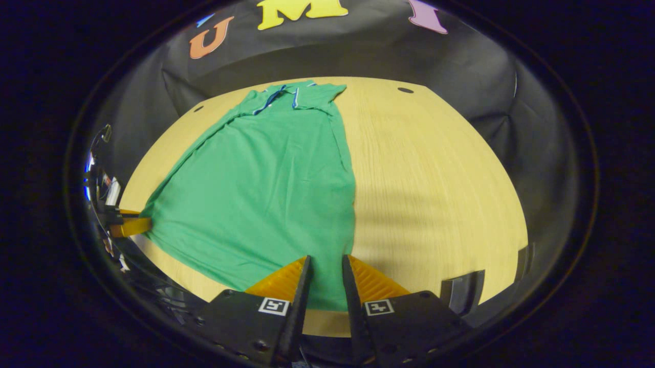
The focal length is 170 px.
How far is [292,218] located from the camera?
6.80 inches

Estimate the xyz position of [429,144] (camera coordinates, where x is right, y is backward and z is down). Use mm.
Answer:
(174, -236, -86)

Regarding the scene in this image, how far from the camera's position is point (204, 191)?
19.8 centimetres

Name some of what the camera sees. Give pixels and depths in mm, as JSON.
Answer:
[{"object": "shirt", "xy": [266, 189], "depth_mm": 197}, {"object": "table", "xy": [435, 179], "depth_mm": 195}]

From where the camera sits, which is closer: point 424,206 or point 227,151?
point 424,206

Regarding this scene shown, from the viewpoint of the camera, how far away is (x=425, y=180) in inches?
7.68

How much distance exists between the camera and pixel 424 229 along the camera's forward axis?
0.157 metres

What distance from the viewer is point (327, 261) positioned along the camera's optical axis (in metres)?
0.144

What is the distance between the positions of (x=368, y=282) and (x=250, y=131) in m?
0.326

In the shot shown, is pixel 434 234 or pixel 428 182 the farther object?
pixel 428 182

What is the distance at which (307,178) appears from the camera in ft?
0.669

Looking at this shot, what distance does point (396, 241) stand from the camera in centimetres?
15.4

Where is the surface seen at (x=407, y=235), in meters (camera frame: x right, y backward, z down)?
(0.085, -0.156, 0.058)

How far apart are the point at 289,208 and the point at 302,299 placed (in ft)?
0.390

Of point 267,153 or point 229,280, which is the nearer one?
point 229,280

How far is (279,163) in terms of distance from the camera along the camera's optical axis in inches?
8.72

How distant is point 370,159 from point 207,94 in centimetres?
89.6

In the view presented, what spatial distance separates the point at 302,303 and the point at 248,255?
0.328ft
